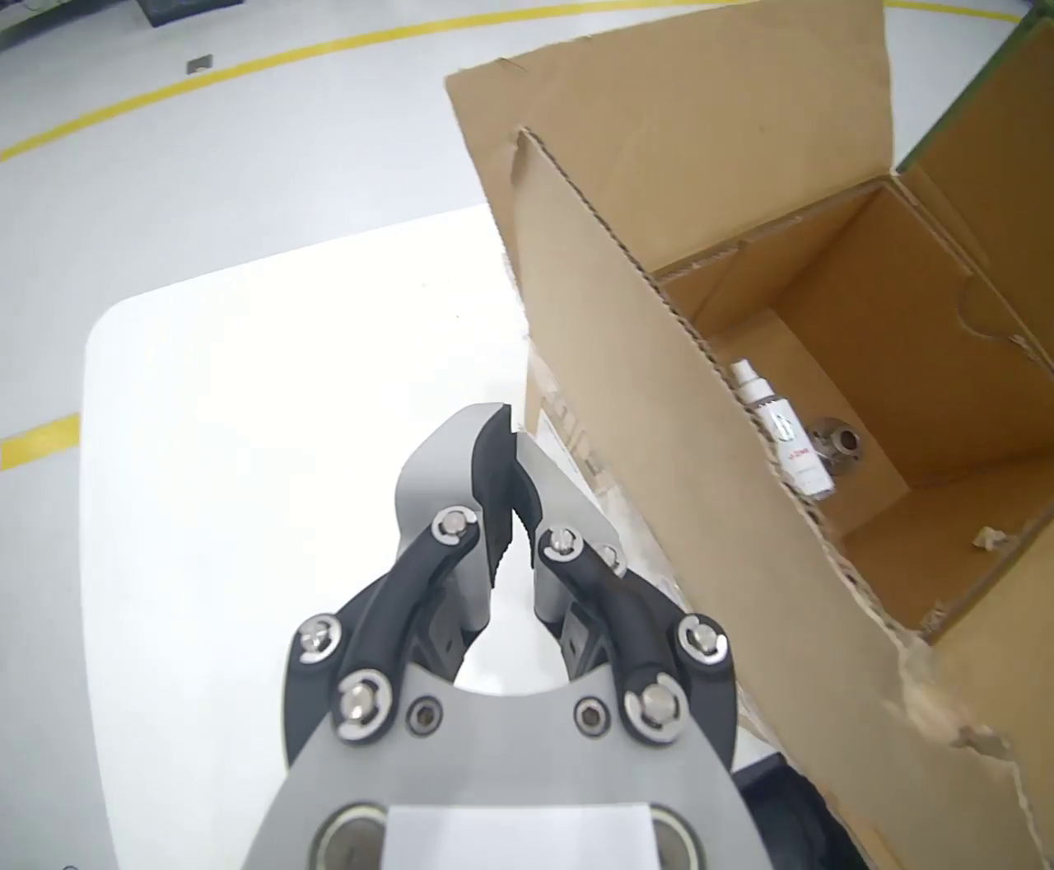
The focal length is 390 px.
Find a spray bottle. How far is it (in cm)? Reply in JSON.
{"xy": [782, 429], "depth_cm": 33.3}
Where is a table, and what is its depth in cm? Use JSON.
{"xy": [248, 371], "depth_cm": 38.3}
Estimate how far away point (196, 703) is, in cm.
29.3
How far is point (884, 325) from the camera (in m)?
0.314
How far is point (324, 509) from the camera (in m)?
0.342
